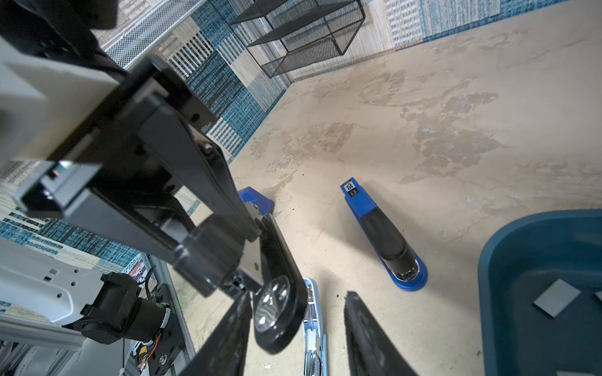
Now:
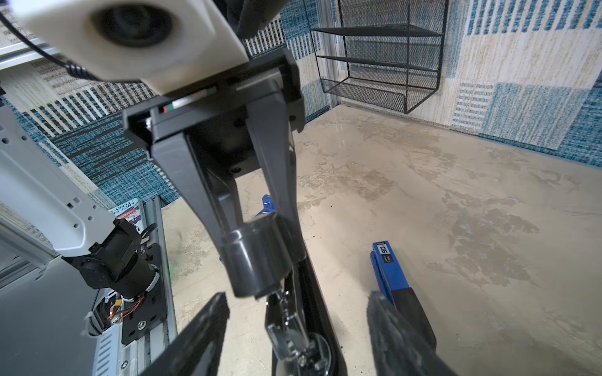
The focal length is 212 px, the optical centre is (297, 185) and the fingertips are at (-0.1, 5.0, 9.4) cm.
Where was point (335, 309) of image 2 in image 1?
[325, 264]
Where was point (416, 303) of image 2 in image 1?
[383, 218]
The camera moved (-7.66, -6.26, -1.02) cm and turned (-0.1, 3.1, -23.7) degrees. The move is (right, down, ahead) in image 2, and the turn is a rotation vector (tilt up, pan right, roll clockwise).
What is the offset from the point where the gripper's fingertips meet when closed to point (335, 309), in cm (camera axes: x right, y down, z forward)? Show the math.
Same point in image 1: (325, 264)
Lens distortion: small
Without the rotation = (325, 264) rotated by (0.1, -3.1, 23.7) degrees = (280, 266)
Parallax in x = 280 - 335 = -55 px
Pixels from centre = 280 - 297 = -17 px
Depth = (focal length * move right - pixels from centre * move ahead) / parallax = (212 * (-7.66) - (-17) * (-1.02)) / (-55) = (-1623.92 - 17.34) / (-55) = -1641.26 / (-55) = 29.8 cm
Right of the camera ≈ 5.3 cm
Down from the camera ≈ 16.4 cm
From the fingertips = (right, down, depth) - fingertips = (5.3, 16.4, 29.8) - (-0.1, 5.0, 9.4) = (5.4, 11.4, 20.4) cm
Between the fingers? no
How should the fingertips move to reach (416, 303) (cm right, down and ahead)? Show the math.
Same point in image 1: (383, 218)
Lens distortion: small
Without the rotation = (383, 218) rotated by (0.1, -3.1, 23.7) degrees = (350, 246)
Parallax in x = 350 - 416 = -66 px
Pixels from centre = 350 - 297 = 53 px
Depth = (focal length * move right - pixels from centre * move ahead) / parallax = (212 * (-7.66) - 53 * (-1.02)) / (-66) = (-1623.92 - (-54.06)) / (-66) = -1569.86 / (-66) = 23.8 cm
Right of the camera ≈ 13.4 cm
Down from the camera ≈ 12.4 cm
From the fingertips = (right, down, depth) - fingertips = (13.4, 12.4, 23.8) - (-0.1, 5.0, 9.4) = (13.5, 7.4, 14.4) cm
Between the fingers? no
